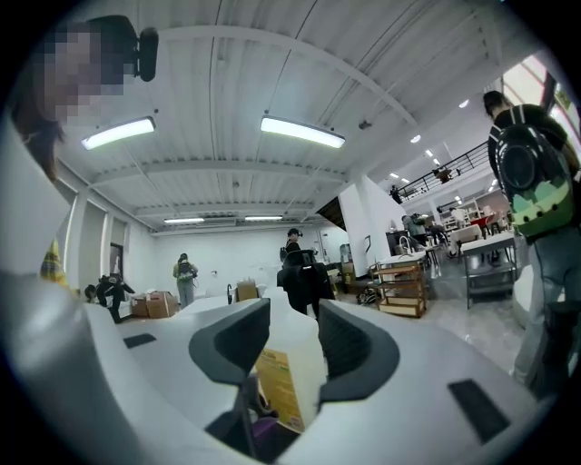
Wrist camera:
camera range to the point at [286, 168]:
263 centimeters
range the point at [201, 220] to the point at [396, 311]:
503 centimeters
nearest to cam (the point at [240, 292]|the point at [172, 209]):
The point at [172, 209]
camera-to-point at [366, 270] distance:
321 centimeters
